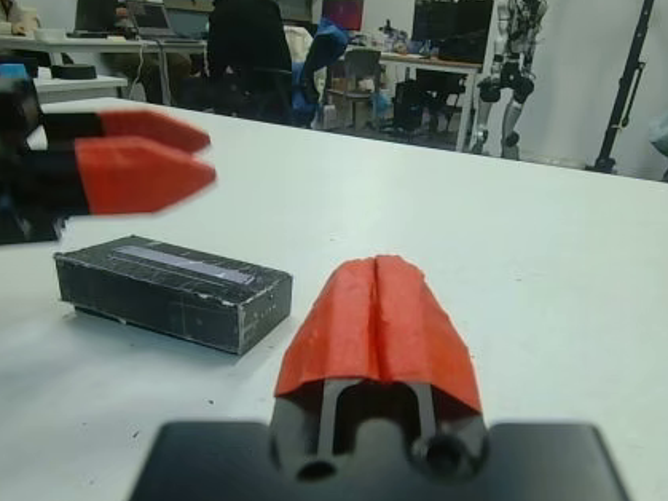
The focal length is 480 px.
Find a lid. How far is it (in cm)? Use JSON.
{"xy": [172, 292], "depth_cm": 23.2}
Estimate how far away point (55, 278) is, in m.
0.287
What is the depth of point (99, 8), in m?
2.384
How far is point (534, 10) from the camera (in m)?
2.184
